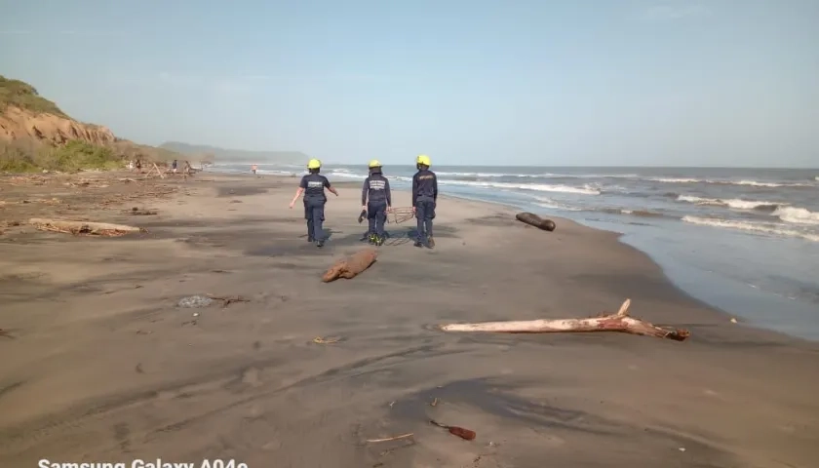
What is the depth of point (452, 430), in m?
3.02
